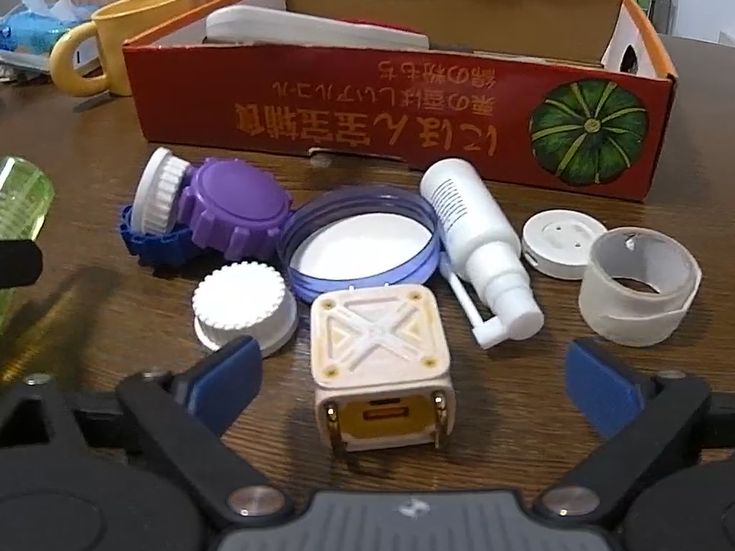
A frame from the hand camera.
If you stood behind the lens, would the cream cube-shaped gadget be on your right compared to the green bottle seen at (11, 208)?
Answer: yes
If a cover slid in from the right edge of the image, would the cream cube-shaped gadget be hidden before or after the green bottle seen at (11, 208)?
Answer: before
A caption banner slides in from one edge of the photo. From which edge, bottom or top, must it come to cover the green bottle seen at (11, 208) before the cream cube-shaped gadget?
Answer: top
